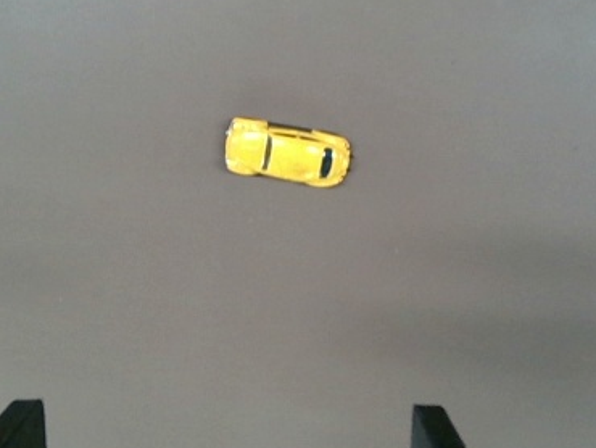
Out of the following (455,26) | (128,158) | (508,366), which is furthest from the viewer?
(508,366)

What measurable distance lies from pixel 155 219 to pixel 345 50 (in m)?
0.226

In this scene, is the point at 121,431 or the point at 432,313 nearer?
the point at 432,313

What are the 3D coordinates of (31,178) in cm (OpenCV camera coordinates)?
(-24.3, -4.2, 55.7)

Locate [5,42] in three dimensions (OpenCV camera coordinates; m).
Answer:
(-0.256, -0.159, 0.527)

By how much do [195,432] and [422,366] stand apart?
229 millimetres

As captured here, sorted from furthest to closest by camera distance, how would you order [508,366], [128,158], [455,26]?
1. [508,366]
2. [128,158]
3. [455,26]

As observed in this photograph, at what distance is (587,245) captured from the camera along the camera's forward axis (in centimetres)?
56.1

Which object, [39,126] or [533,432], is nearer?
[39,126]

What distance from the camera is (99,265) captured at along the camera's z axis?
22.67 inches

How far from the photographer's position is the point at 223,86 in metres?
0.534

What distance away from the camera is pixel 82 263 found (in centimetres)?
57.6

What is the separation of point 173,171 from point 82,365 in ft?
0.696

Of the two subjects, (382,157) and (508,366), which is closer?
(382,157)

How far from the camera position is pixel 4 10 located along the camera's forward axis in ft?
1.707

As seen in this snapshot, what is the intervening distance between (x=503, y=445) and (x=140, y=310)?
367 millimetres

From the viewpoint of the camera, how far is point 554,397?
1.957 ft

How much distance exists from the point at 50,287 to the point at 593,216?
497mm

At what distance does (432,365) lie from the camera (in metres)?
0.592

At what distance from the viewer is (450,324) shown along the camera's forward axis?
582 millimetres

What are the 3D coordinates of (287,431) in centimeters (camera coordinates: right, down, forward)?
(-1.1, 20.0, 61.3)

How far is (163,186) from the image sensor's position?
21.93 inches

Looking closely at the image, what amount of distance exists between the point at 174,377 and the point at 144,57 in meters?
0.301
